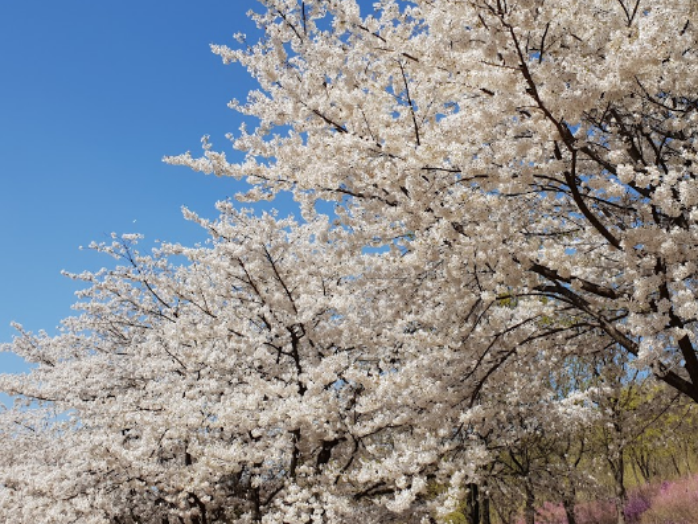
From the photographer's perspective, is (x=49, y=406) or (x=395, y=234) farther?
(x=49, y=406)

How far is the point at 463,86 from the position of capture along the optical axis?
5.31 m

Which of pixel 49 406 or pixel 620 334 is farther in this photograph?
pixel 49 406

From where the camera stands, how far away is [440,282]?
709cm

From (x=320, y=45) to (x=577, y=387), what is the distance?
12.4 meters

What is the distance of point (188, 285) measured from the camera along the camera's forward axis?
11.0 meters

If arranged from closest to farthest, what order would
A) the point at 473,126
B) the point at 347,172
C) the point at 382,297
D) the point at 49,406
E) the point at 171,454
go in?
the point at 473,126
the point at 347,172
the point at 382,297
the point at 171,454
the point at 49,406

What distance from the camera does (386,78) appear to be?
6.65 m

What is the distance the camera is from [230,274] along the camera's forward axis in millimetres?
9254

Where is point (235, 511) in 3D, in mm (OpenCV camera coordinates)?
(-1792, 4042, 9848)

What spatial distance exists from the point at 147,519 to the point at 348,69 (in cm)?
937

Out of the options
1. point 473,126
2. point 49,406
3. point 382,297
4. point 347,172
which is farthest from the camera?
point 49,406

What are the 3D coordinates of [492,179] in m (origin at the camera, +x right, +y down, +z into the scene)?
(1.37, -0.79, 5.32)

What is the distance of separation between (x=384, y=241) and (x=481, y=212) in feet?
6.81

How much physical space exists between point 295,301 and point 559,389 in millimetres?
7888

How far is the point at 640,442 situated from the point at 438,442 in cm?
1068

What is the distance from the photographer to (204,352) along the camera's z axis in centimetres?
898

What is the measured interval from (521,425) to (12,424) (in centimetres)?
1536

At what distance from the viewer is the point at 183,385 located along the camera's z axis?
959 centimetres

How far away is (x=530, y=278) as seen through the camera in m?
5.73

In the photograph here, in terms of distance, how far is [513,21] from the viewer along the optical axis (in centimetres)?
435

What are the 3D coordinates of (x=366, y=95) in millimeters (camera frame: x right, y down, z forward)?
(200, -1770, 6056)
